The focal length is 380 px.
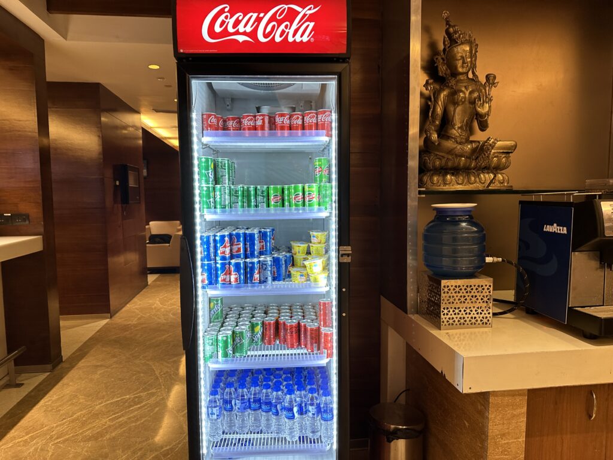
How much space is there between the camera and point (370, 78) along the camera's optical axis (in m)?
2.16

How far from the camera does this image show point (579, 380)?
1.36 metres

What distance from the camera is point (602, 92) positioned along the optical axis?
2223mm

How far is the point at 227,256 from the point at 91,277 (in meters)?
3.97

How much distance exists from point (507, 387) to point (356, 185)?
1.26m

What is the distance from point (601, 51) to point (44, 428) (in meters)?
4.23

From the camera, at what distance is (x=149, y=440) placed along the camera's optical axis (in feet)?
7.88

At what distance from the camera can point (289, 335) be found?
1845 mm

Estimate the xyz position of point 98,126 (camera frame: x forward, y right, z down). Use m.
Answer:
(4.69, -2.58, -1.28)

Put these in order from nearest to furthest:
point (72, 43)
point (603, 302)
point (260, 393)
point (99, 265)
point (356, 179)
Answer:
point (603, 302)
point (260, 393)
point (356, 179)
point (72, 43)
point (99, 265)

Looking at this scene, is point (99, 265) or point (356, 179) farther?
point (99, 265)

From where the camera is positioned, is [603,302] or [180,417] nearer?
[603,302]

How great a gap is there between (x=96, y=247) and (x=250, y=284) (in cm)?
393

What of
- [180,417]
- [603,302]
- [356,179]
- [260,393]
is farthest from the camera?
[180,417]

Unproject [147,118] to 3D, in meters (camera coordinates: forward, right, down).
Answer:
(6.77, -2.85, -1.99)

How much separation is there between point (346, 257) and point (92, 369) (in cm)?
302

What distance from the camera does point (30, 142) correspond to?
10.8ft

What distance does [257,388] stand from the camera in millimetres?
1842

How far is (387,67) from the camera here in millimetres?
2021

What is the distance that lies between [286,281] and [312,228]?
0.40 meters

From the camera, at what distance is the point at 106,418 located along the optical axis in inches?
104

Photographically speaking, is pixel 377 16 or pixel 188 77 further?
pixel 377 16

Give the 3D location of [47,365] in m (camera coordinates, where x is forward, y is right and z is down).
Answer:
(3.41, -2.34, 1.22)
